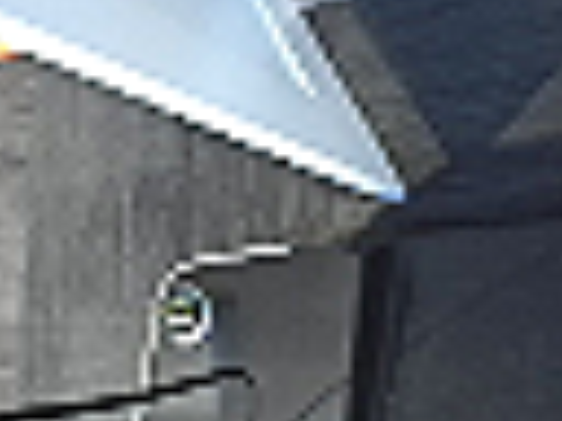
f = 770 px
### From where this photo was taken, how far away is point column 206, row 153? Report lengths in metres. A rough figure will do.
1.1 m.

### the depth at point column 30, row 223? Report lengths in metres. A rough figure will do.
1.3 m.

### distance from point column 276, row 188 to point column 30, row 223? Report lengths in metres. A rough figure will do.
0.5 m.

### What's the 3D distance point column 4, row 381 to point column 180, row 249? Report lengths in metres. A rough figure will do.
0.4 m.

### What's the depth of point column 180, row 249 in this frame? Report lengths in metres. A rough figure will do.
1.1 m.

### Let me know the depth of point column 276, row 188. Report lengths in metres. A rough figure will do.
1.0 m.

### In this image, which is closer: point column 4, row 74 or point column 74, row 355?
Point column 74, row 355.

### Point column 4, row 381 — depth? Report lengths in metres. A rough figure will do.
1.3 m.

